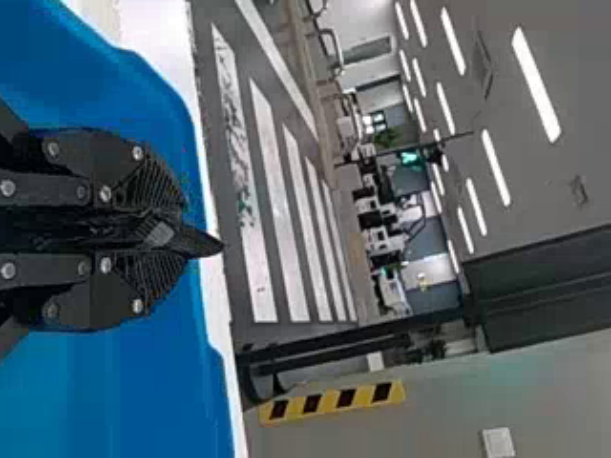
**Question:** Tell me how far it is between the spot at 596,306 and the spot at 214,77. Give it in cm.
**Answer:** 257.0 cm or so.

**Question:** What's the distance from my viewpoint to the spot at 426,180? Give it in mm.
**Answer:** It's roughly 9081 mm from the lens.

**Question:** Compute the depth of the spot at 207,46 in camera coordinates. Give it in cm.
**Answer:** Around 289.2 cm.

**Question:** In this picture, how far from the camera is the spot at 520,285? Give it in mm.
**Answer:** The spot at 520,285 sits about 1407 mm away.

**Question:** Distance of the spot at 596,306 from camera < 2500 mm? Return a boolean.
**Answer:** true

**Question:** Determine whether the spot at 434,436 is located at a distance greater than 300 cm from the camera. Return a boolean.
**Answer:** false

